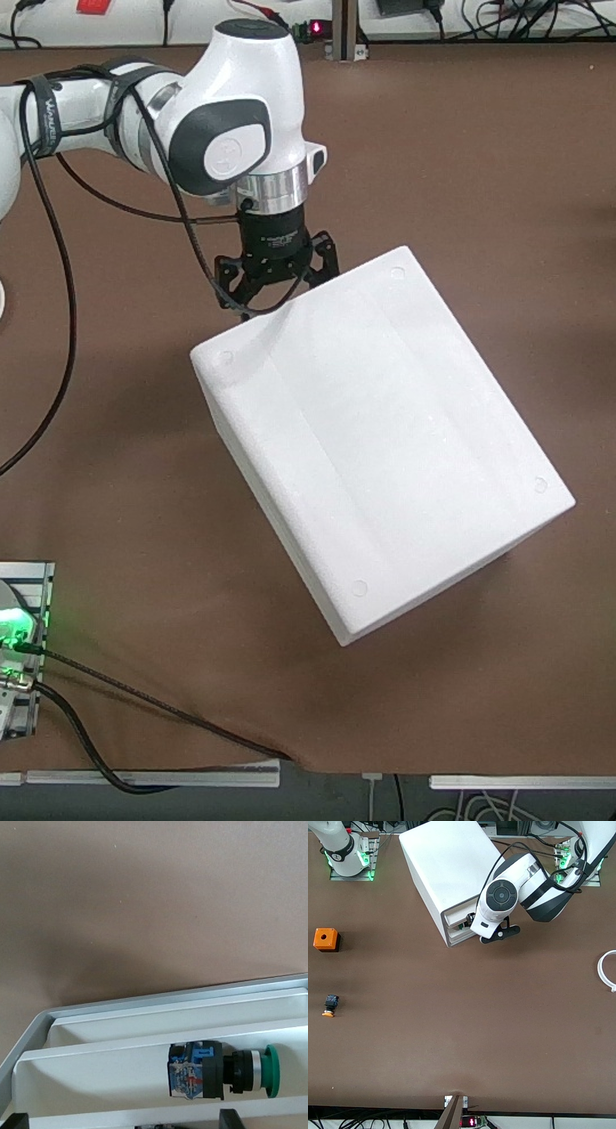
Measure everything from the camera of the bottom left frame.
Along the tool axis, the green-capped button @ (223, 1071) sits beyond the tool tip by 2 inches.
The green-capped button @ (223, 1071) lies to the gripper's right.
